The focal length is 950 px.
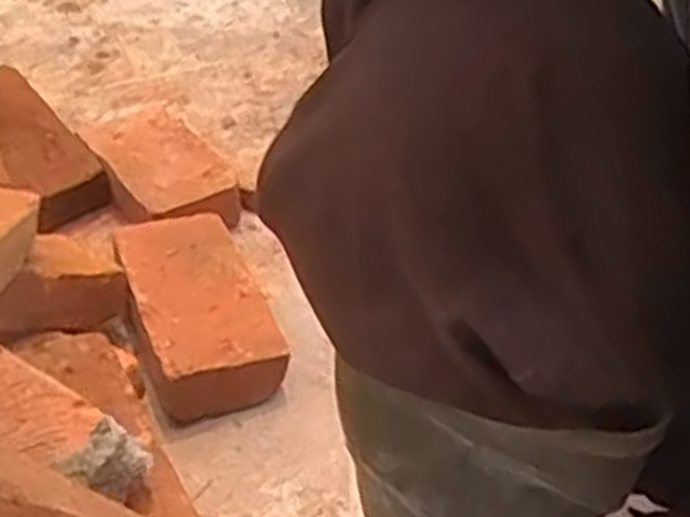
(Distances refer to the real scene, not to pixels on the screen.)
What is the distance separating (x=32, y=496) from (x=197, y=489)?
10.51 inches

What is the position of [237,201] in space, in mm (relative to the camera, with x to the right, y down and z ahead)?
(-112, -60, 988)

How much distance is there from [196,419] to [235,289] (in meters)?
0.121

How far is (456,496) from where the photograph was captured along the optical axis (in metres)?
0.460

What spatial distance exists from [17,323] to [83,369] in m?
0.107

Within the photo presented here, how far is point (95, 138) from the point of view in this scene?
104.6 centimetres

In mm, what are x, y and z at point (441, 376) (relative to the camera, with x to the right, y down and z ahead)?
(34, 41, 335)

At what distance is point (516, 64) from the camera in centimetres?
27.1

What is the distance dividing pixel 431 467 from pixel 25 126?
75.6cm

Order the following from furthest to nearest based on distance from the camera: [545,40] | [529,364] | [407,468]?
[407,468]
[529,364]
[545,40]

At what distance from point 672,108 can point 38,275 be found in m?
0.574

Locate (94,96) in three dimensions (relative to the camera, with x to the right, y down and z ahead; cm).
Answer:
(-33.6, -21.7, 126.9)

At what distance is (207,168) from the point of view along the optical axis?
3.255ft

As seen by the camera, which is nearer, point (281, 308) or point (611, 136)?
point (611, 136)

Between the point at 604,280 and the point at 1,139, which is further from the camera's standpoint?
the point at 1,139

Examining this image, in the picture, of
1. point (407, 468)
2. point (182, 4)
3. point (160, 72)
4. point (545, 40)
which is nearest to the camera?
point (545, 40)

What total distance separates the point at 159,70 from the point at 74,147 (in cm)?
35.2

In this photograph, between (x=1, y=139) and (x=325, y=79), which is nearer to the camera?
(x=325, y=79)

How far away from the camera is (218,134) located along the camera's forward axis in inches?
46.10

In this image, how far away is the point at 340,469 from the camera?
736 millimetres

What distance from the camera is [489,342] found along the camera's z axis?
1.023 feet

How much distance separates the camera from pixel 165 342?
766mm

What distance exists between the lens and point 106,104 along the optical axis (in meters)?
1.244
